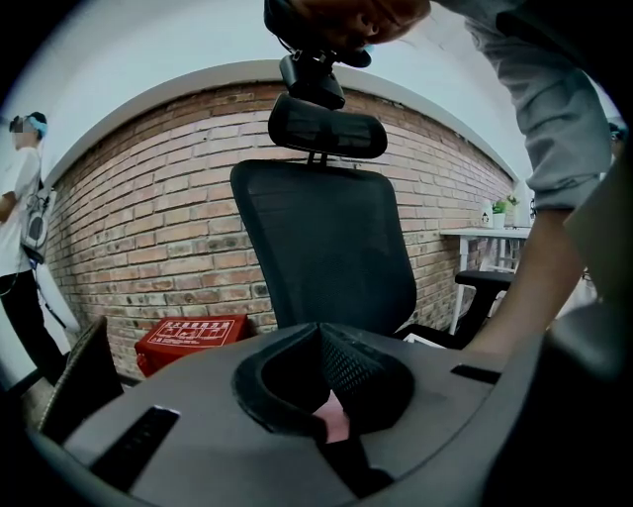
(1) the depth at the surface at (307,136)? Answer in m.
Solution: about 0.357 m
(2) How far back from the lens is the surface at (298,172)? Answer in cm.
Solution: about 37.5 cm
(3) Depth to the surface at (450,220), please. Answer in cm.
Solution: about 76.2 cm
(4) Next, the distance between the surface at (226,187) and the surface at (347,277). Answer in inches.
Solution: about 20.0 in
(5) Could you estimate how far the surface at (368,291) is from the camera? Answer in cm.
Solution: about 38.8 cm
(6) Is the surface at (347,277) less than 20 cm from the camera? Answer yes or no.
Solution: no
